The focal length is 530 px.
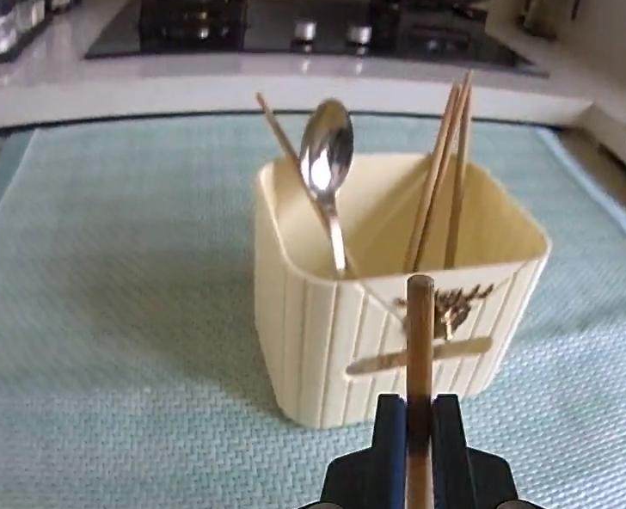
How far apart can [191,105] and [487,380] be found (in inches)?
19.71

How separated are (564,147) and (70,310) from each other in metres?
0.693

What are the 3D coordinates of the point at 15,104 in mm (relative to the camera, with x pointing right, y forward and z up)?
(-398, 601, 195)

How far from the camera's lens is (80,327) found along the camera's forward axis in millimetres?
381

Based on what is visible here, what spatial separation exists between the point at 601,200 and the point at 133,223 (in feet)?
1.827

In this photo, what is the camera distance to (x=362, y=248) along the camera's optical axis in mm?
390

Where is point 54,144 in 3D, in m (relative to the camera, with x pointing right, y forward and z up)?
(-0.326, 0.596, 0.136)

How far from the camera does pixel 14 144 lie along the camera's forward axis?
1.940 ft

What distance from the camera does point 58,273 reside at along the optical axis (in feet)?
1.400

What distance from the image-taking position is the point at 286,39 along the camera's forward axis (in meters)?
0.793

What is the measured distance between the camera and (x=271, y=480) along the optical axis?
300 millimetres

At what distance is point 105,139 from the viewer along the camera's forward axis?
2.003 ft

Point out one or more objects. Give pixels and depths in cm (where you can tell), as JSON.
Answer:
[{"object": "light wooden chopstick", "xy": [418, 479]}, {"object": "pale aqua woven mat", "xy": [73, 436], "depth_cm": 30.5}]

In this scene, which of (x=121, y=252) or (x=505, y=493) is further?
(x=121, y=252)

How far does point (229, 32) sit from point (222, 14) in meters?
0.051

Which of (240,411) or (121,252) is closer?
(240,411)

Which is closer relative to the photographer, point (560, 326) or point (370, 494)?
point (370, 494)

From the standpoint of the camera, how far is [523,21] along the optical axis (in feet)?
3.800
